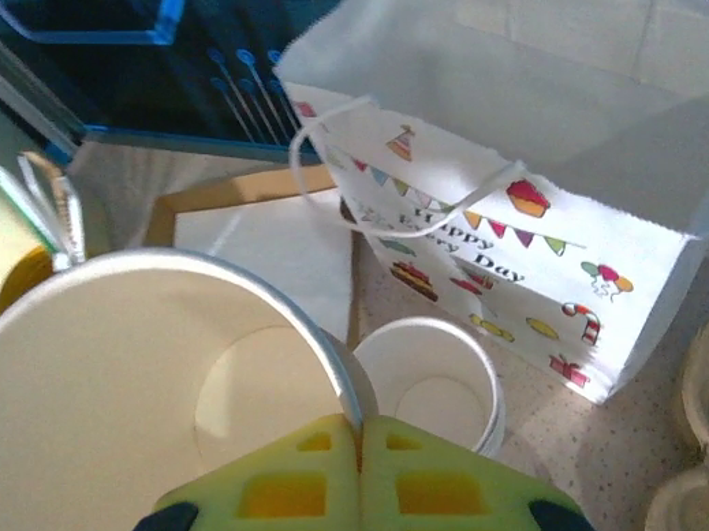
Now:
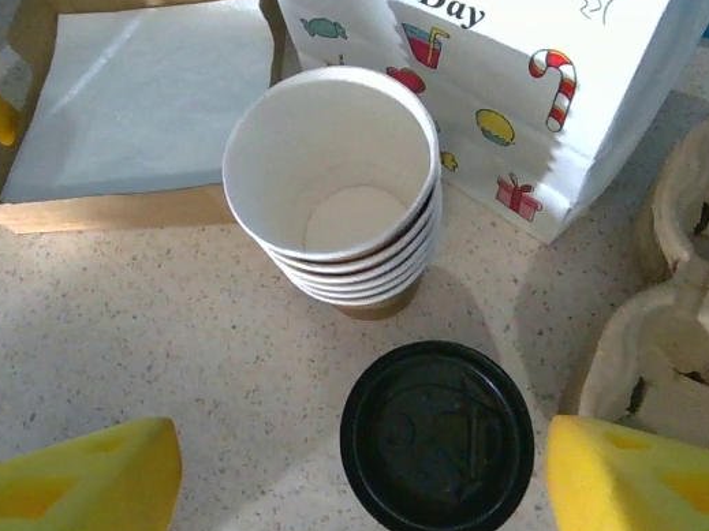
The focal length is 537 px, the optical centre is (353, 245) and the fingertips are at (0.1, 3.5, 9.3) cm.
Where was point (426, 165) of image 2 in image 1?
[491, 386]
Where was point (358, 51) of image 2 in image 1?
[426, 264]
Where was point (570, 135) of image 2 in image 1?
[602, 350]
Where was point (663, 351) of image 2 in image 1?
out of view
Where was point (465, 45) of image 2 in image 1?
[511, 288]
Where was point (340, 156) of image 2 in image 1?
[421, 362]
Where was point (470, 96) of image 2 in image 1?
[519, 309]
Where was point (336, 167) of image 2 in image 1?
[419, 369]
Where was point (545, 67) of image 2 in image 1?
[574, 312]
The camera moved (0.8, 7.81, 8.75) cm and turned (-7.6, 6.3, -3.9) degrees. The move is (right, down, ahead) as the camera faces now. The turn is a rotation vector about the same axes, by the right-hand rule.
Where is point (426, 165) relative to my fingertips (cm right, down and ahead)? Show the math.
Match in image 1: (491, 386)
Lens distortion: small
With the camera's turn undone = (491, 386) rotated by (7.6, -6.3, 3.9) degrees = (420, 317)
Shift in y = 317 - 165 = 152 px
Pixels from centre = 317 - 245 = 72 px
Depth = (focal length · move down - pixels from centre · move ahead) / shift = (537 · 7.81 - 72 · 8.75) / 152 = (4193.97 - 630) / 152 = 3563.97 / 152 = 23.4 cm
Right of the camera = (x - centre x) · depth / focal length = (426 - 353) · 23.4 / 537 = 3.2 cm
Down from the camera = (y - centre y) · depth / focal length = (165 - 245) · 23.4 / 537 = -3.5 cm
Offset = (right, down, depth) - fingertips = (3.2, -3.5, 23.4) - (0.1, 3.5, 9.3) = (3.1, -7.0, 14.1) cm
Would the fingertips close on that exact spot? no
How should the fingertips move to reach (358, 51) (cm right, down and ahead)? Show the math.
Match in image 1: (426, 264)
Lens distortion: small
With the camera's turn undone = (426, 264) rotated by (7.6, -6.3, 3.9) degrees = (368, 196)
Shift in y = 196 - 51 = 145 px
Pixels from centre = 196 - 245 = -49 px
Depth = (focal length · move down - pixels from centre · move ahead) / shift = (537 · 7.81 - (-49) · 8.75) / 145 = (4193.97 - (-428.75)) / 145 = 4622.72 / 145 = 31.9 cm
Right of the camera = (x - centre x) · depth / focal length = (358 - 353) · 31.9 / 537 = 0.3 cm
Down from the camera = (y - centre y) · depth / focal length = (51 - 245) · 31.9 / 537 = -11.5 cm
Offset = (right, down, depth) - fingertips = (0.3, -11.5, 31.9) - (0.1, 3.5, 9.3) = (0.2, -15.0, 22.6) cm
Would the fingertips close on that exact spot? no
